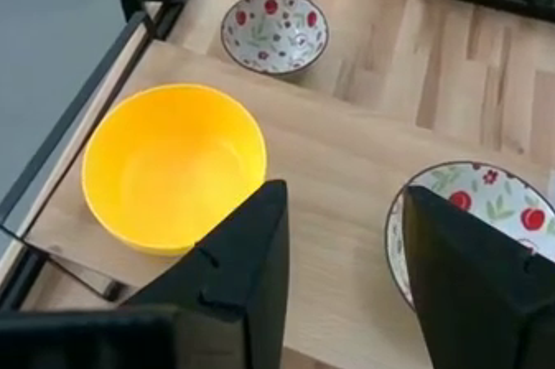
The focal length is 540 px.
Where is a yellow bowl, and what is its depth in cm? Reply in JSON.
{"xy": [173, 165], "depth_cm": 41.6}
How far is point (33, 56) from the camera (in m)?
1.578
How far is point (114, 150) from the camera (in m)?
0.392
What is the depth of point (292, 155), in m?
0.448
